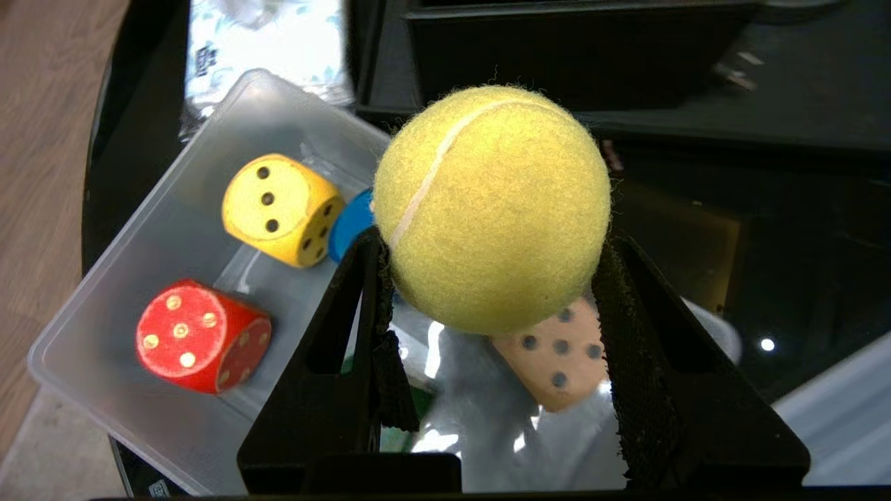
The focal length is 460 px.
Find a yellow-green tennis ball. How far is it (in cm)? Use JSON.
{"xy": [491, 209], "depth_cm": 9.0}
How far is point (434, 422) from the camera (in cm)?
25.6
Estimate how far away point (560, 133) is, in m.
0.095
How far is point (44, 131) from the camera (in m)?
0.804
